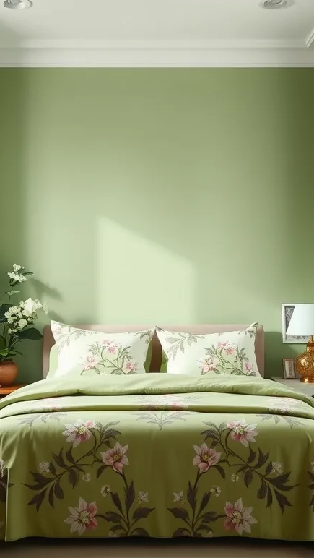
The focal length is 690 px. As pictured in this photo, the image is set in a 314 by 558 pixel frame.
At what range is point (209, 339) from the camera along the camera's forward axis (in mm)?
4649

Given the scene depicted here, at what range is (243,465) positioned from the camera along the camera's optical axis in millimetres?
3019

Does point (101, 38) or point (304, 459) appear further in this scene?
point (101, 38)

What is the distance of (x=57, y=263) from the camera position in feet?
16.7

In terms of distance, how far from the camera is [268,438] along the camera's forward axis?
10.0 feet

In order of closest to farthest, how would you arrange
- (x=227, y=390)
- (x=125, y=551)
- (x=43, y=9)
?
(x=125, y=551) < (x=227, y=390) < (x=43, y=9)

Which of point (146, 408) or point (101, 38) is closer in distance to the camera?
point (146, 408)

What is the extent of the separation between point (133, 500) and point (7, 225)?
2689mm

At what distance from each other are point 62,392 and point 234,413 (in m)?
0.92

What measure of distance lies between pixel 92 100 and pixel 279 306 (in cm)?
206

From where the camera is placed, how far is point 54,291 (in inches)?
200

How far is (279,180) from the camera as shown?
511cm

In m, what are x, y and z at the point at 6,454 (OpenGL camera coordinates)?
(-0.67, -0.77, -3.03)

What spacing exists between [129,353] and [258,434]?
164cm

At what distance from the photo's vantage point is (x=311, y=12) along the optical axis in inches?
177

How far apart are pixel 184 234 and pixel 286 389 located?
1743mm

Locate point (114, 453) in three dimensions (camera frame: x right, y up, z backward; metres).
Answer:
(-0.19, -0.77, -3.04)

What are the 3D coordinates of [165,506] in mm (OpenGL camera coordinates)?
(38, -989, -2997)

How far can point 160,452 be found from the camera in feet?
9.93

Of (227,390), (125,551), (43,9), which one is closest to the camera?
(125,551)

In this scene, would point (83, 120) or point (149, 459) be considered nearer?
point (149, 459)

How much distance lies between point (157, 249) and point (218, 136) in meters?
0.95

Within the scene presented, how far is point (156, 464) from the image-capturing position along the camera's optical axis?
3024 mm
